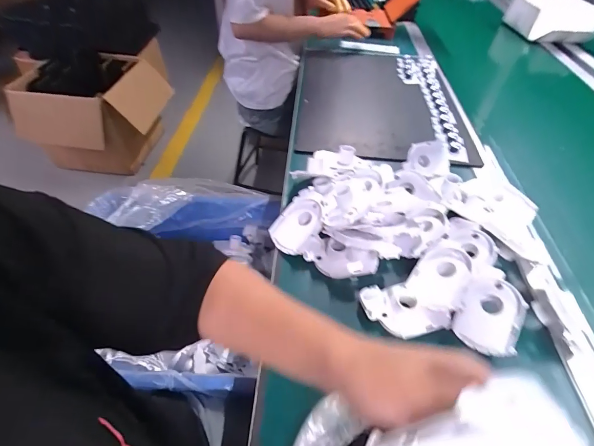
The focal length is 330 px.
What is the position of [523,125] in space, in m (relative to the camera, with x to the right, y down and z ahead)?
(0.925, -0.397, 1.332)

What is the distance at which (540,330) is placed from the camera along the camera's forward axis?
1.299 feet

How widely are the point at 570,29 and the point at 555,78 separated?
0.15 m

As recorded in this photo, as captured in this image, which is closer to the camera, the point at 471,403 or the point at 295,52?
the point at 471,403

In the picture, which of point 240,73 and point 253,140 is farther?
point 253,140

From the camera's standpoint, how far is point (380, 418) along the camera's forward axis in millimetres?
182

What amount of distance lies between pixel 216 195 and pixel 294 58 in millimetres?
516

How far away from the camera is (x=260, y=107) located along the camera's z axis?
41.17 inches

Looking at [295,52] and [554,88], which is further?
[554,88]

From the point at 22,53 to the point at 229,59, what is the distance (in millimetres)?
1087

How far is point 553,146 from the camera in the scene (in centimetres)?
128.9

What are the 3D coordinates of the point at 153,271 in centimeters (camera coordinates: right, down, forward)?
(-12.0, 4.1, 27.2)

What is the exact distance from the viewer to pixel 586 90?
1045 millimetres

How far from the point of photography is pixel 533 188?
4.845 ft

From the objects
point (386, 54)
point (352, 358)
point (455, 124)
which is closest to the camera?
point (352, 358)

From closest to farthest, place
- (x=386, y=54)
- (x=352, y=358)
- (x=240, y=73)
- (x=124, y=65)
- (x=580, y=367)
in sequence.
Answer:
(x=352, y=358), (x=580, y=367), (x=386, y=54), (x=240, y=73), (x=124, y=65)

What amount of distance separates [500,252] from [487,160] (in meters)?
0.24

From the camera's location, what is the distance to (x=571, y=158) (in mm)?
1279

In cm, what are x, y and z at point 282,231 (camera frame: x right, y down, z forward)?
(-2.1, 1.3, 48.2)

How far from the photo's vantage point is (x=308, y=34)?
2.916 feet

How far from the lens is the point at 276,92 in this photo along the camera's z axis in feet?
3.29

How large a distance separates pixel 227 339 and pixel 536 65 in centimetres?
129.2

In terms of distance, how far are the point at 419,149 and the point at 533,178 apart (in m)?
1.27
